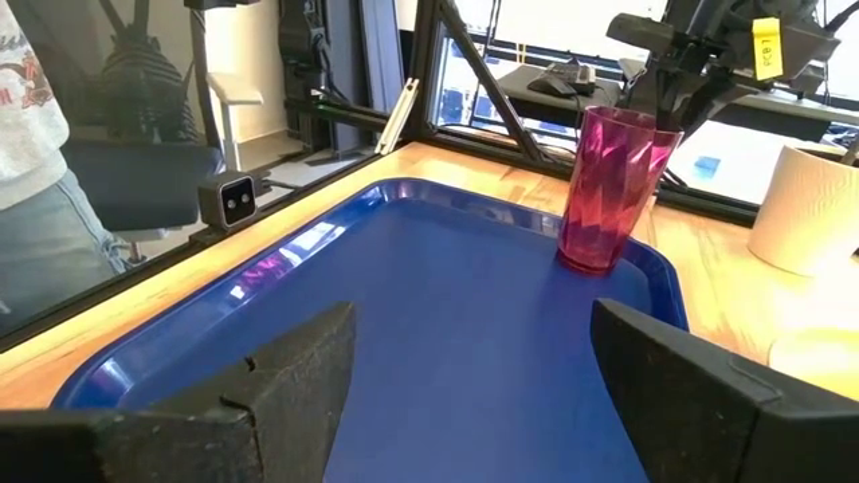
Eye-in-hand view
- the blue tray @ 478,404 camera distance: 11.6 inches
- the cup @ 624,148 real width: 2.9 inches
- the cup @ 624,148 longest visible dimension: 6.6 inches
